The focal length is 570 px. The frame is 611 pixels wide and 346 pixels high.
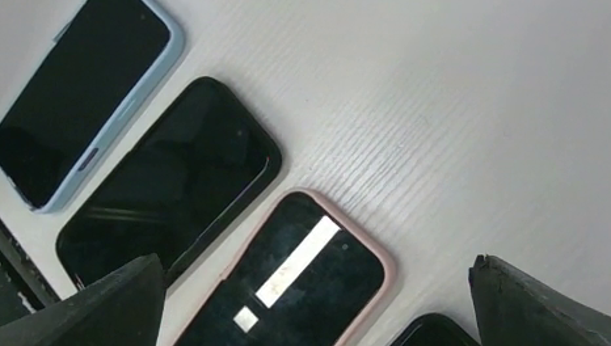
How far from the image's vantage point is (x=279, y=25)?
322mm

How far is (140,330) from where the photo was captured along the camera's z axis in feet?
0.42

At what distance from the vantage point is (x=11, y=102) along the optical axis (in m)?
0.39

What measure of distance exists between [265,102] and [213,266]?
96mm

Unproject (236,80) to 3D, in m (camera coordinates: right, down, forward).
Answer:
(-0.039, -0.052, 0.328)

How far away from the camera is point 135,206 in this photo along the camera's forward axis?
13.17 inches

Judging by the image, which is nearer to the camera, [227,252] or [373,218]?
[373,218]

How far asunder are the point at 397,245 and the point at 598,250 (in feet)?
0.30

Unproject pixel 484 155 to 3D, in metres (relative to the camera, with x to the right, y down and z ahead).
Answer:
(0.087, -0.008, 0.272)

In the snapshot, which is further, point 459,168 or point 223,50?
point 223,50

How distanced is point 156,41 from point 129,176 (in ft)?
0.27

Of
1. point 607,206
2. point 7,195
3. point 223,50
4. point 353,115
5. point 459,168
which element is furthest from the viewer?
point 7,195

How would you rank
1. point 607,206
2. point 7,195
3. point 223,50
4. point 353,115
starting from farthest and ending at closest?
point 7,195
point 223,50
point 353,115
point 607,206

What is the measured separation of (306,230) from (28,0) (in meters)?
0.26

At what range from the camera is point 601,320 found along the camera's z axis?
0.10 metres

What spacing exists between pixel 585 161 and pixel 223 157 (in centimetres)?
18.3

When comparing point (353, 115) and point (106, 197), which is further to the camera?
point (106, 197)

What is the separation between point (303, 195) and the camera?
0.974 ft

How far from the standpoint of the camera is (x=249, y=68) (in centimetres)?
32.6

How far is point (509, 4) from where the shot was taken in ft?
0.91

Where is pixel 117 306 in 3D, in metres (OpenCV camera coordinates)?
(-0.038, 0.027, 0.114)

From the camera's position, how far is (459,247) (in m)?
0.27

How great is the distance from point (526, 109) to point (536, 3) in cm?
5.1
